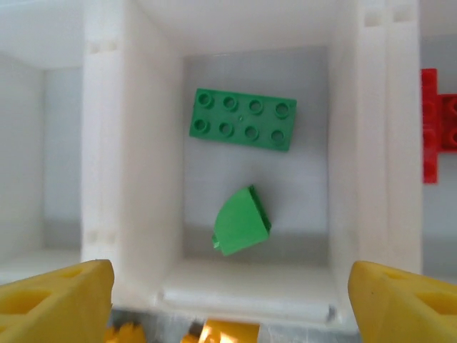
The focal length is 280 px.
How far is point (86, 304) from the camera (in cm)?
7.6
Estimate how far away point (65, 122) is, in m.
0.221
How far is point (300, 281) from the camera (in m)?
0.160
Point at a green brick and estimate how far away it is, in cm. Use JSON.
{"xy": [237, 118], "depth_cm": 17.0}
